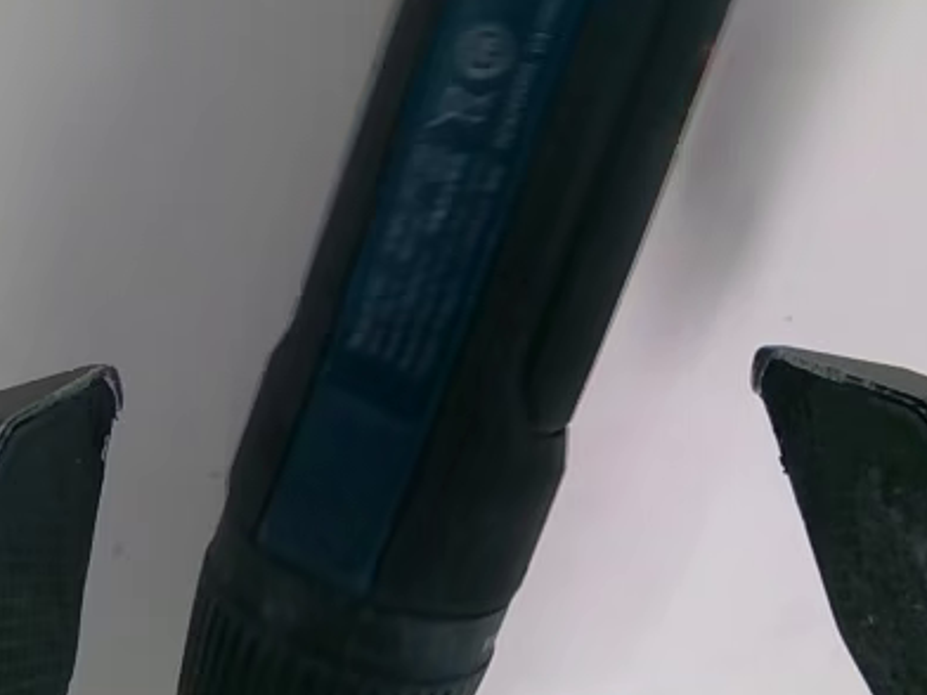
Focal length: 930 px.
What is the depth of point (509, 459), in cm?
10.0
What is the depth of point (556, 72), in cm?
9.2
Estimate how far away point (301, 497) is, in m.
0.101
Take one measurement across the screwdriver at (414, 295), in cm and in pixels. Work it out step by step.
True size ≈ 3.3 cm
Edges: (312, 262), (595, 355)
Apparent size = √((595 - 312)² + (355 - 262)²) = 298 px
